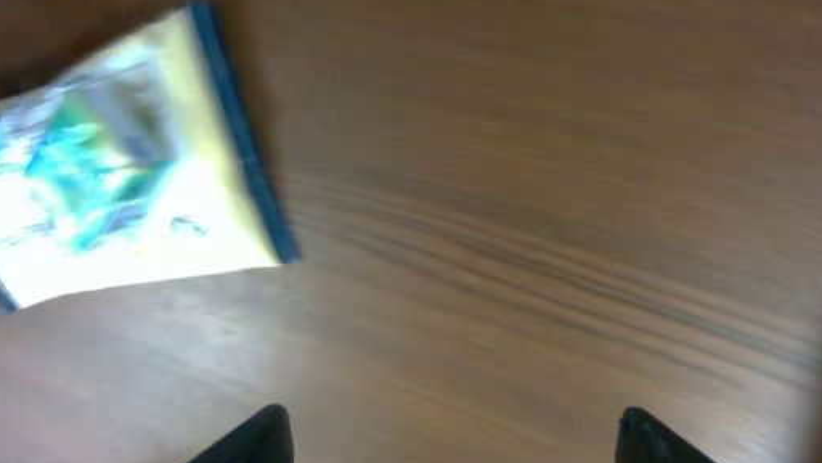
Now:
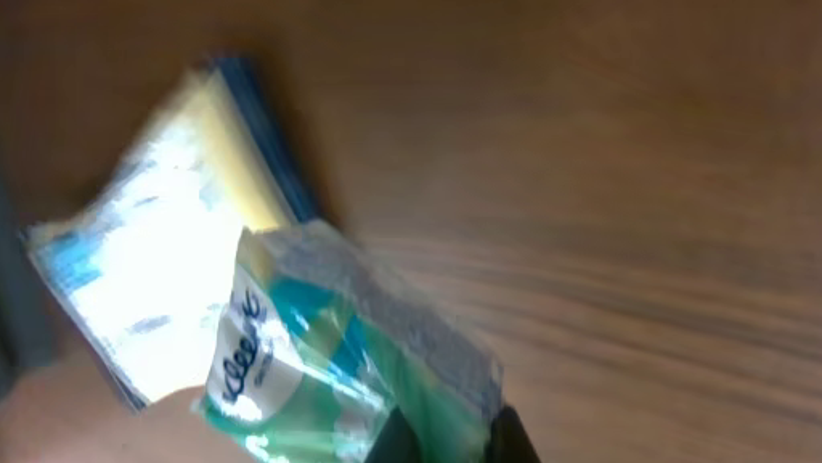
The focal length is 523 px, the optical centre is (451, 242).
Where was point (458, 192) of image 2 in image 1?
[380, 153]
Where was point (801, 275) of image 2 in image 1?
[587, 238]
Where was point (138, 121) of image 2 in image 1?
[71, 33]
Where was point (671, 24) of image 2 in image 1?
[540, 73]
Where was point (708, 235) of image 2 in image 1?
[541, 207]
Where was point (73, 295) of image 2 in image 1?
out of view
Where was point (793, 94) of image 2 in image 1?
[597, 130]
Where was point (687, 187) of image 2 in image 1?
[533, 175]
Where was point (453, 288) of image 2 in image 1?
[362, 224]
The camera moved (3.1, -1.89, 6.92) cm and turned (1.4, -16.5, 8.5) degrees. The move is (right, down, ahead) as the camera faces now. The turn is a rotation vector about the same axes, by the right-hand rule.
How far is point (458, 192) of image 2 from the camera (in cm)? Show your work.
Match in image 1: (380, 153)
Lens distortion: small
Without the rotation = (380, 153) rotated by (-1.4, 16.5, -8.5) degrees = (520, 166)
Parallax in x = 520 − 458 = 62 px
Pixels from centre = 520 − 451 = 69 px
Depth = (focal length × move right − pixels from centre × move ahead) ÷ parallax = (523 × 3.1 − 69 × 6.92) ÷ 62 = (1621.3 − 477.48) ÷ 62 = 1143.82 ÷ 62 = 18.4 cm
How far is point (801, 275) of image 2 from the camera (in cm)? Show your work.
Match in image 1: (587, 238)
Lens distortion: small
Without the rotation = (587, 238) rotated by (-1.4, 16.5, -8.5) degrees = (764, 216)
Parallax in y = 216 − 275 = -59 px
Pixels from centre = 216 − 242 = -26 px
Depth = (focal length × move down − pixels from centre × move ahead) ÷ parallax = (523 × (-1.89) − (-26) × 6.92) ÷ (-59) = (-988.47 − (-179.92)) ÷ (-59) = -808.55 ÷ (-59) = 13.7 cm
